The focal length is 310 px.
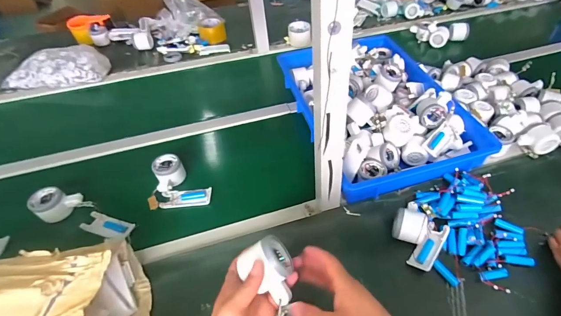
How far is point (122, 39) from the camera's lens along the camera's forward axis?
1.275 meters

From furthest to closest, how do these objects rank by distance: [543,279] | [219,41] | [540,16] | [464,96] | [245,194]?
[540,16], [219,41], [245,194], [464,96], [543,279]

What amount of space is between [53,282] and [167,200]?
26.5cm

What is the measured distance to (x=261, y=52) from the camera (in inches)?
44.50

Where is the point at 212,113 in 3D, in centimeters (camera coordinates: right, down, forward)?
(-27.3, -18.2, 133.4)

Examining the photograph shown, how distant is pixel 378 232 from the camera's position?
1.976ft

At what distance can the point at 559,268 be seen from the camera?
482 millimetres

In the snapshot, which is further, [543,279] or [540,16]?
[540,16]

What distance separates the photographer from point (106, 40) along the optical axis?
1.290 m

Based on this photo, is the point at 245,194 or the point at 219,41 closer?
the point at 245,194

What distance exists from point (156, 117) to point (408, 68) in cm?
94.0

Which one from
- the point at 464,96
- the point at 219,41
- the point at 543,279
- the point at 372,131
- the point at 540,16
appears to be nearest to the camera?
the point at 543,279

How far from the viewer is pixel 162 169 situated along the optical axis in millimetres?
725

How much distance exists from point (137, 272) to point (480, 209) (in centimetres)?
65.2

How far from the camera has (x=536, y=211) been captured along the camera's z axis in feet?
2.211

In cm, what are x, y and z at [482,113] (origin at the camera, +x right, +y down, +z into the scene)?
(51.3, -11.4, 73.9)

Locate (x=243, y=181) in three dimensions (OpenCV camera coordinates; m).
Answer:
(-0.117, 0.080, 1.038)

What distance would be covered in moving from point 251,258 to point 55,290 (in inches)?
11.21

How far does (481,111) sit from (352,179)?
1.326ft

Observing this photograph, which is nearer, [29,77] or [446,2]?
[29,77]

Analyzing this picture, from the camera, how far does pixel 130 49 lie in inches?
50.15

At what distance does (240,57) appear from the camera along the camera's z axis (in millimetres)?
1186

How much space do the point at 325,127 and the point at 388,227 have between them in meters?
0.268
